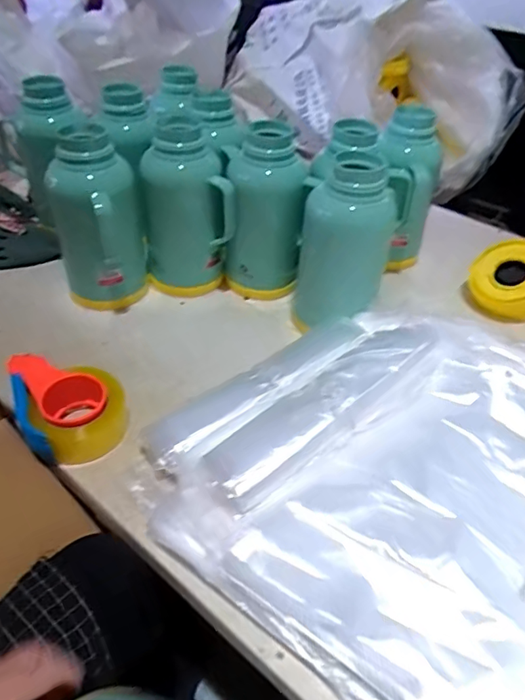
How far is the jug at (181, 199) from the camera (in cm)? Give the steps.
Edge pixels: (177, 122), (193, 297)
Actual span ≈ 28.9 cm
Span in the image = √((193 − 177)² + (297 − 122)²) = 176 px
Focal length ≈ 510 px
Distance = focal length × actual span / span in the image = 510 × 28.9 / 176 = 83.7 cm
